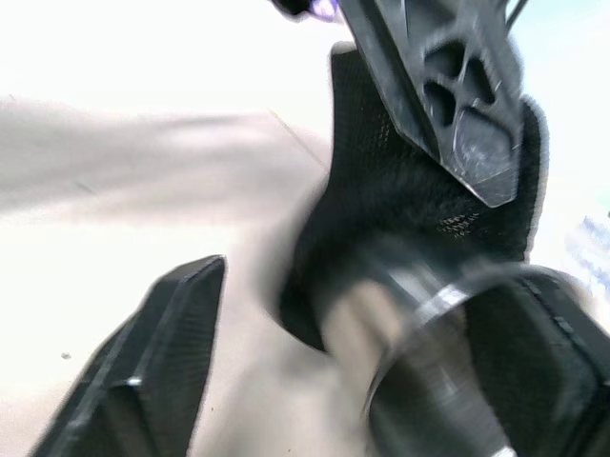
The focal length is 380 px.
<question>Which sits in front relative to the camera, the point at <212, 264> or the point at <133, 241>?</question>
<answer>the point at <212, 264></answer>
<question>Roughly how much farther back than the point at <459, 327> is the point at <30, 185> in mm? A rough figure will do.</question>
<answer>92 millimetres</answer>
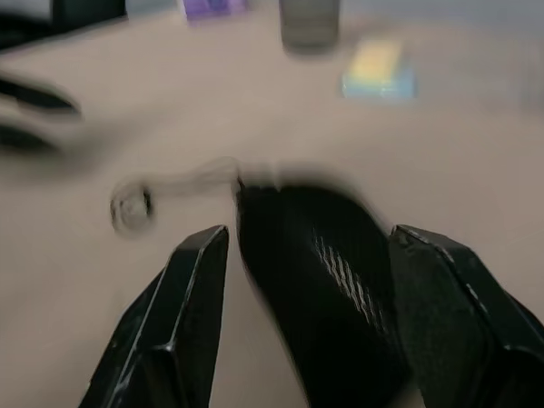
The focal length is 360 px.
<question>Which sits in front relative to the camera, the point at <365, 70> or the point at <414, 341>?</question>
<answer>the point at <414, 341></answer>
